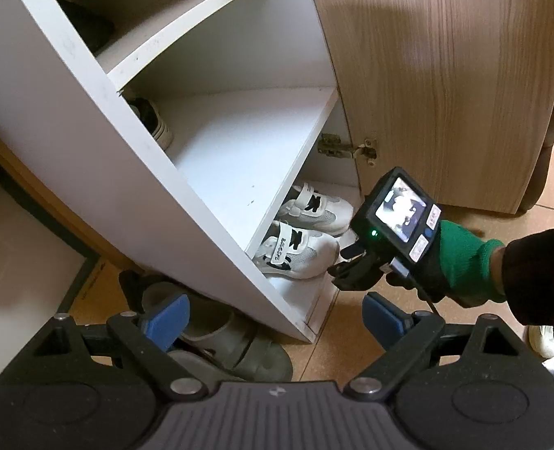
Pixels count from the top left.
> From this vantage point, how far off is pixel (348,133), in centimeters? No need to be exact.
44
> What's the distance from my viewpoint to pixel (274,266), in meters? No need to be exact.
0.45
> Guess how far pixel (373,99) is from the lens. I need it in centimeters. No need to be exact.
36
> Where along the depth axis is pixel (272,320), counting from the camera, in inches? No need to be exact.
16
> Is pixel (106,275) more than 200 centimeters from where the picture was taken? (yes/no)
no
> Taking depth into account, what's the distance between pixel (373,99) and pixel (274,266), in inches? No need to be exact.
11
